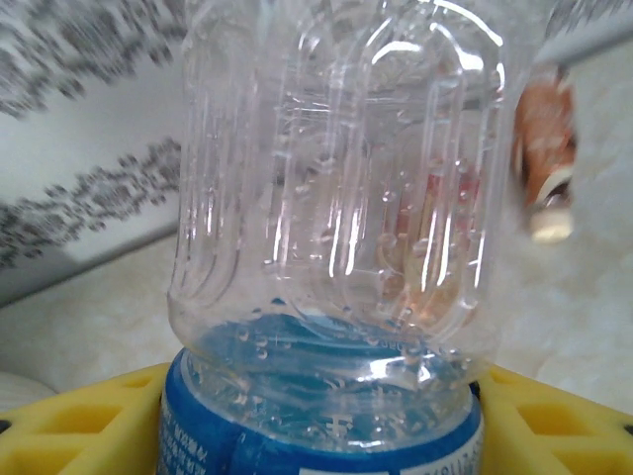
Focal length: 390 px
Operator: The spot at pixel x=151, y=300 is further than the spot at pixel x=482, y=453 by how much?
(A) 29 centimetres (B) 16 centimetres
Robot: A
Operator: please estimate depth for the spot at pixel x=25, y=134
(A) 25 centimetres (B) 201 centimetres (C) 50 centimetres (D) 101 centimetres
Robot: A
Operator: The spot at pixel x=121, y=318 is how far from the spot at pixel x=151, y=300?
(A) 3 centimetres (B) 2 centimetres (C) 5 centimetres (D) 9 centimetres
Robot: A
